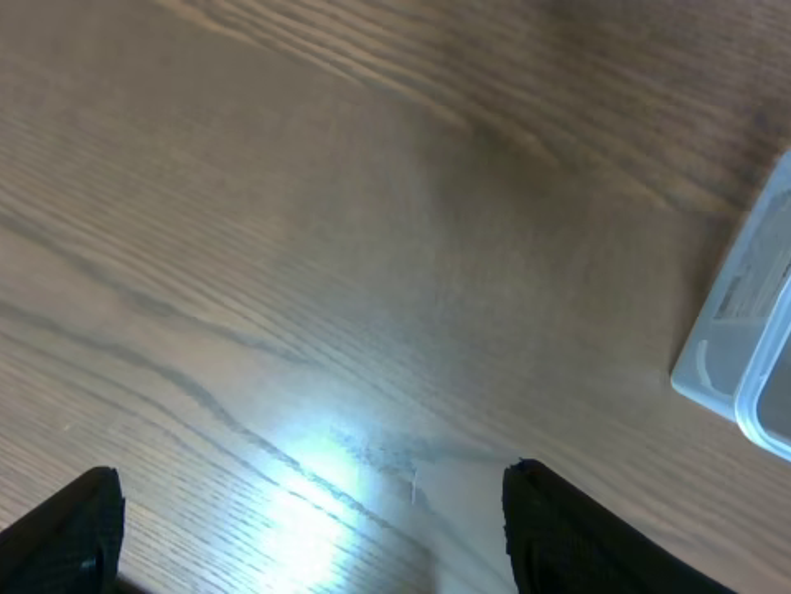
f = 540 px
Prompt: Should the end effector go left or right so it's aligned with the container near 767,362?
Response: Right

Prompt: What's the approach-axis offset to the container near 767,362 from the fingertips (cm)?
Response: 12.4 centimetres

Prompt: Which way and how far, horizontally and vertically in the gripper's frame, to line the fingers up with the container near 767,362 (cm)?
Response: 18.9 centimetres right, 5.4 centimetres down

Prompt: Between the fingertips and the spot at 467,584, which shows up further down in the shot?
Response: The spot at 467,584

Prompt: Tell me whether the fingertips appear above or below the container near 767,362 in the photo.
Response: Below

